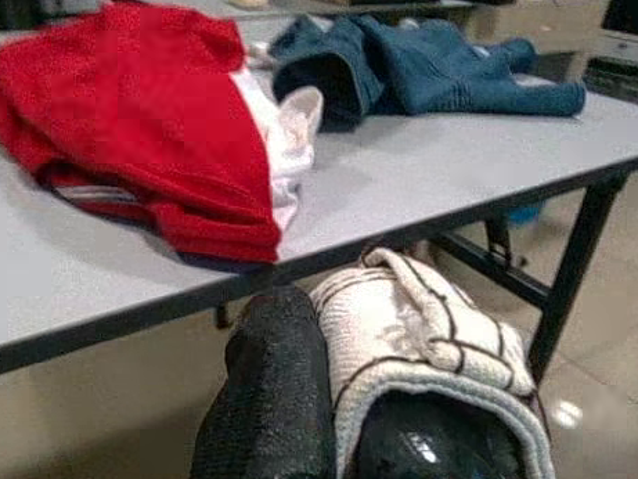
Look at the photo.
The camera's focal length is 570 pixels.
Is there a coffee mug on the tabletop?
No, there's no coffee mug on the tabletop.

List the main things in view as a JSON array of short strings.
["red garment", "white fabric", "blue garment", "grey table", "black gripper finger", "cream knit fabric with dark trim", "tiled floor"]

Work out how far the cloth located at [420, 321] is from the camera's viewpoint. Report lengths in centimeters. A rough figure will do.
Around 7 cm

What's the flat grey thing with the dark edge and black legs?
A table

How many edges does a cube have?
A cube has 12 edges.

